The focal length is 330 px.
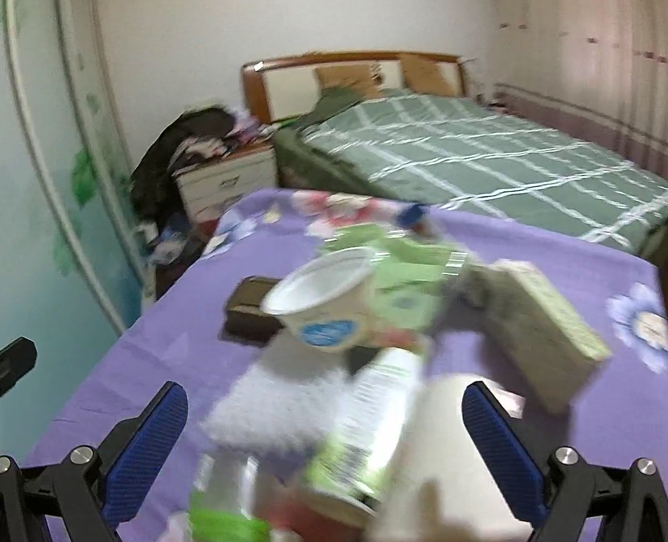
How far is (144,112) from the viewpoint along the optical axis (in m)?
1.73

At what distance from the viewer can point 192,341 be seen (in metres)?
0.31

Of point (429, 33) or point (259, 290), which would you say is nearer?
point (259, 290)

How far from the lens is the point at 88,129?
3.523ft

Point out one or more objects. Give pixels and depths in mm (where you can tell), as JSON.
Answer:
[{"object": "clear jar", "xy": [226, 501]}, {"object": "green-labelled bottle", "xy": [370, 420], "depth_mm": 176}, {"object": "tipped paper cup", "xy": [440, 480], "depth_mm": 112}]

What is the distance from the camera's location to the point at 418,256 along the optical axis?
0.919 ft

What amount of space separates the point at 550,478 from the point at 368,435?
0.12 metres

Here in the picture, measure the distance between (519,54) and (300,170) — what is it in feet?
8.67

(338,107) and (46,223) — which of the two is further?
(338,107)

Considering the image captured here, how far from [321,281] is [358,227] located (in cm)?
9.2

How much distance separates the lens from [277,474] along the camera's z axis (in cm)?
19.2

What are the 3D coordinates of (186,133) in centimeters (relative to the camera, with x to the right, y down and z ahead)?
(-82.6, -79.6, 164.1)

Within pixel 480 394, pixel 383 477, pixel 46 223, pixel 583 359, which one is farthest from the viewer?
pixel 46 223

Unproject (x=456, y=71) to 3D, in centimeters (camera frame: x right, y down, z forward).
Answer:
(109.9, -179.7, 244.0)

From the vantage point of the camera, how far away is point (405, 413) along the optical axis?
18.2 centimetres

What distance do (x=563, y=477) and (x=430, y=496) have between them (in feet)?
0.23

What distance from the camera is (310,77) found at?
6.598 ft

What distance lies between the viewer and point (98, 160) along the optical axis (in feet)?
3.81
